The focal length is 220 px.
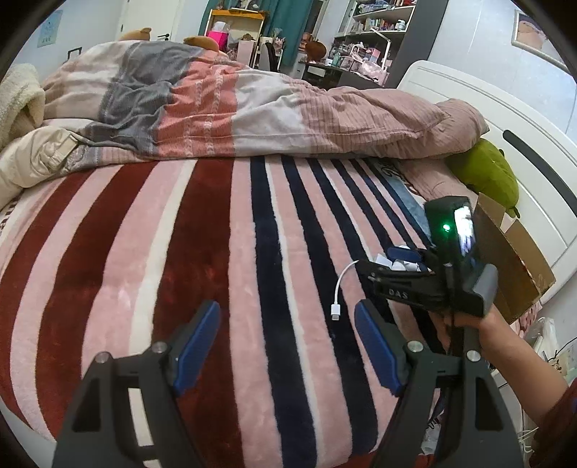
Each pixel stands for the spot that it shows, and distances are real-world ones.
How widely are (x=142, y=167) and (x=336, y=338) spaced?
0.408 metres

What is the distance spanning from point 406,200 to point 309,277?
39.8 cm

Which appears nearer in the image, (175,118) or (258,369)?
(258,369)

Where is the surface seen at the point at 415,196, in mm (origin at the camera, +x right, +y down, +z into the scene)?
(358, -133, 536)

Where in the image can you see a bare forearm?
(511, 352)

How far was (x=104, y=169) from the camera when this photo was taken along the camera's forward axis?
0.286 meters

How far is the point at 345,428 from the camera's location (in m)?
0.147

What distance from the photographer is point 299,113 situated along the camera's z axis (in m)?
0.426

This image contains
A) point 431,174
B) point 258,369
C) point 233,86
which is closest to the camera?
point 258,369

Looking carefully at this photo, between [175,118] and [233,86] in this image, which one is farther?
[233,86]

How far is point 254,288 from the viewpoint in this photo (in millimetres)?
230

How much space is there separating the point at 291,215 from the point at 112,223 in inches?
10.28

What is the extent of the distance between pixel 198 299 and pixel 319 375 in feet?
0.454

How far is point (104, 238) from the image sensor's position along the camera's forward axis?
0.206 m

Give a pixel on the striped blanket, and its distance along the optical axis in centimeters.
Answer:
(144, 233), 23.2 centimeters

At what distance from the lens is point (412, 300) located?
0.185m

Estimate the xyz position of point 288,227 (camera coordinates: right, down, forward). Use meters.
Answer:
(0.001, -0.024, 0.313)

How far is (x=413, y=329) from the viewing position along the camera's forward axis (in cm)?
24.2

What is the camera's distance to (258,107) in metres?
0.389
